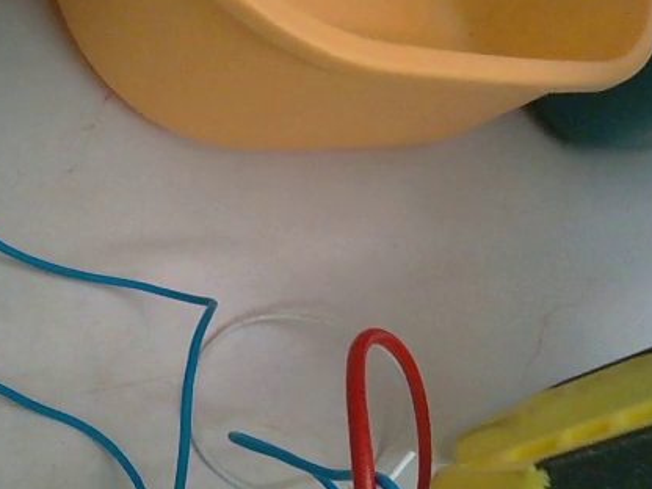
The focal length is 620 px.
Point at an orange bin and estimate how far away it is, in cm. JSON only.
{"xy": [375, 55], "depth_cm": 10.7}
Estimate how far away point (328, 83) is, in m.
0.119
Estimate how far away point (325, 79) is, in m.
0.116
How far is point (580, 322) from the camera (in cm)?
23.4
